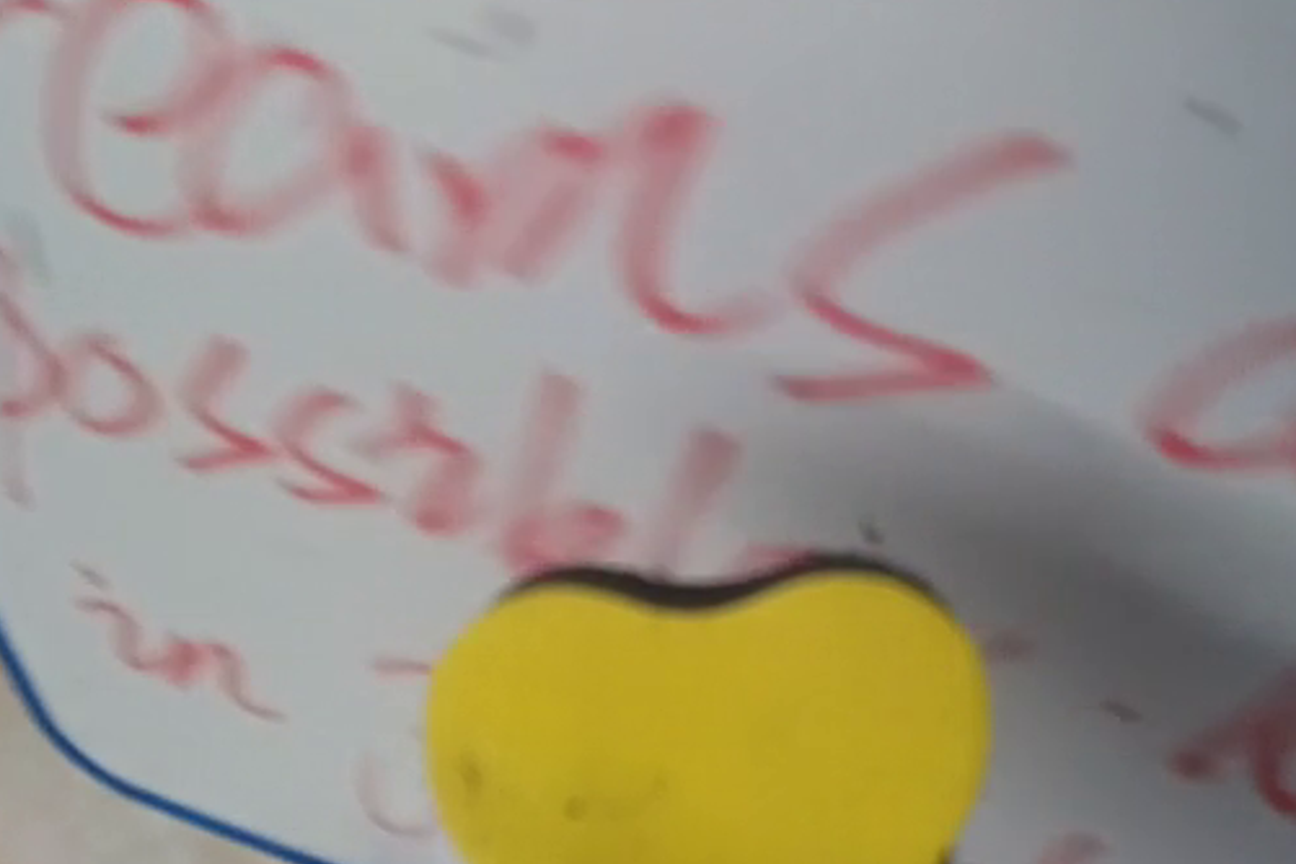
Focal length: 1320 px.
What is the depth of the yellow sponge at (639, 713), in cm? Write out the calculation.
Real size ≈ 3.5 cm
Endpoints: (428, 713), (989, 713)
Size in pixels = 989 - 428 = 561 px
Depth = focal length · real size / size in pixels = 1320 · 3.5 / 561 = 8.2 cm
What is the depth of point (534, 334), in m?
0.136
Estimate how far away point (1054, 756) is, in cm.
14.6
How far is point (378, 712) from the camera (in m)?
0.191
